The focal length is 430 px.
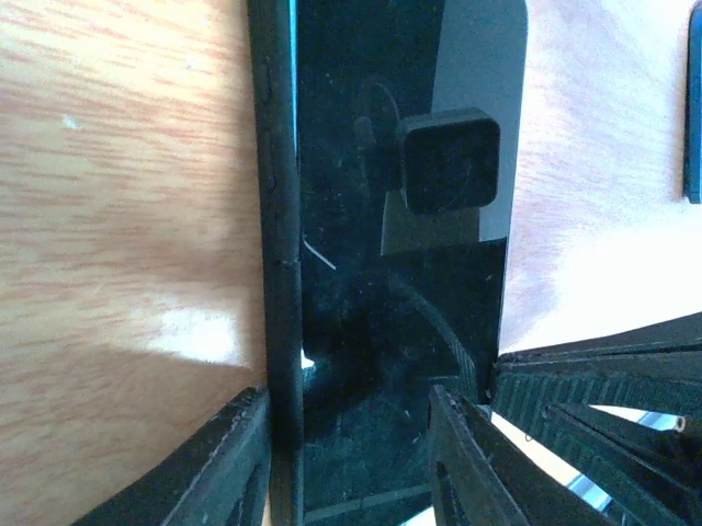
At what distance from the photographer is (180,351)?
0.270ft

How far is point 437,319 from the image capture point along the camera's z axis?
121mm

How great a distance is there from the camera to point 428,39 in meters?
0.103

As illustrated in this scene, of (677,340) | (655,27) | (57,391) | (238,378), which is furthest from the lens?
(655,27)

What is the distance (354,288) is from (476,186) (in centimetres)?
4.7

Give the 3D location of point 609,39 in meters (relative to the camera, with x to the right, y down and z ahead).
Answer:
(0.120, -0.101, 0.195)

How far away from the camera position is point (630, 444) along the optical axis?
5.08 inches

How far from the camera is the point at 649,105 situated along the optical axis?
247mm

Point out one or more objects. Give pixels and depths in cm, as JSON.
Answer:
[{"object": "screen", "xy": [395, 252], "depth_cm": 10.7}]

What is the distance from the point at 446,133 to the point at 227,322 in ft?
0.232

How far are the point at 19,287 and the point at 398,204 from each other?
7.6cm

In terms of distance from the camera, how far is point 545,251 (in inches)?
7.20

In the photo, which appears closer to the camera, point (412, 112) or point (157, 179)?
point (157, 179)

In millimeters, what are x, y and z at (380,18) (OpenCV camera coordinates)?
(7, -53, 93)

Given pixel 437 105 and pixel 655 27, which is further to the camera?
pixel 655 27

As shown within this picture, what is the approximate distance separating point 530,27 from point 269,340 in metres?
0.139

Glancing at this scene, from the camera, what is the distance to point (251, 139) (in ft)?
0.281

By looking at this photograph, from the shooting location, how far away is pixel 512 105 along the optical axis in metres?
0.134
